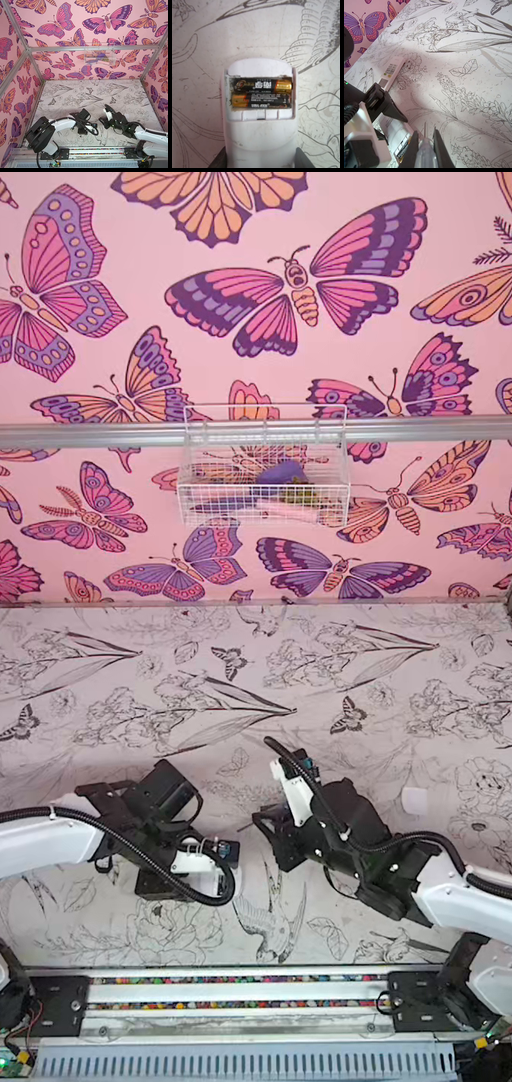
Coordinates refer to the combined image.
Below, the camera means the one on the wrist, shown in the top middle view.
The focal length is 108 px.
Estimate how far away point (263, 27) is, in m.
0.091
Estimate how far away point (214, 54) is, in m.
0.092
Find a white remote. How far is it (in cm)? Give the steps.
Position in the image: (259, 138)
Opposite edges: (223, 124), (297, 124)
Size in pixels = 297 - 223 = 74 px
True size ≈ 5.7 cm
Depth = focal length · true size / size in pixels = 108 · 5.7 / 74 = 8.3 cm
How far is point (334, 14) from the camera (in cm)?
9.0
